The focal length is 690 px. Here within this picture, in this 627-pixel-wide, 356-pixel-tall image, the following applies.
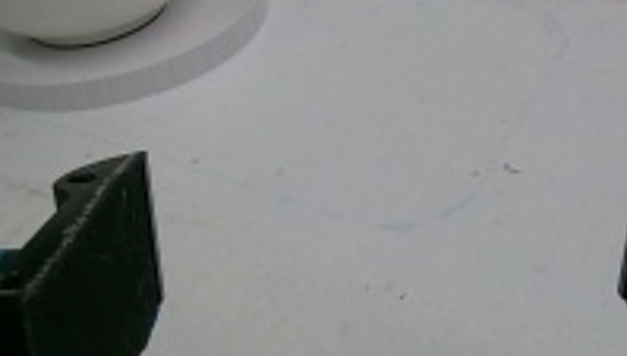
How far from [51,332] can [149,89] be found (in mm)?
266

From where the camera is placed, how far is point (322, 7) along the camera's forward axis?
38.4cm

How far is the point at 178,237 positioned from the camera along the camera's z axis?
10.00 inches

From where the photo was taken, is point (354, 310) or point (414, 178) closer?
point (354, 310)

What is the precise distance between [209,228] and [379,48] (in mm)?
139

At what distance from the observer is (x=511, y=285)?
217 mm

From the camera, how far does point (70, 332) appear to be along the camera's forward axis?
8.2cm

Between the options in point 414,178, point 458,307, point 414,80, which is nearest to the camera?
point 458,307

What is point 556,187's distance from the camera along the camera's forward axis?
25.1 centimetres

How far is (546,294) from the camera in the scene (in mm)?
213

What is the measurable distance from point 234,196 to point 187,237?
0.086ft

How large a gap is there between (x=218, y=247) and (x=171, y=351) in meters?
0.046

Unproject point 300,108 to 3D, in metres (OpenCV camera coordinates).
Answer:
(-0.005, -0.031, 0.311)

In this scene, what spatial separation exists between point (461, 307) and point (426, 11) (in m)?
0.202

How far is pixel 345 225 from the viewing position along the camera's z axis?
24.8cm

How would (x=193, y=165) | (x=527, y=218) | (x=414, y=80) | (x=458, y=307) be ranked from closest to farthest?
(x=458, y=307) < (x=527, y=218) < (x=193, y=165) < (x=414, y=80)

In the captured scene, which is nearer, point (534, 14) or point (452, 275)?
point (452, 275)

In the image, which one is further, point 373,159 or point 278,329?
point 373,159

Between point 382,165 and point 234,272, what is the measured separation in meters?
0.075

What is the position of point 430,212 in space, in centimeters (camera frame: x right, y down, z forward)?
(4.3, 1.3, 24.9)

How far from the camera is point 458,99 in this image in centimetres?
30.2

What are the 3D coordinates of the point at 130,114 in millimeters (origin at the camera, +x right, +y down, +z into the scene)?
(-84, -29, 322)

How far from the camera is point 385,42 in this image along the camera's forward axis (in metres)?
0.348
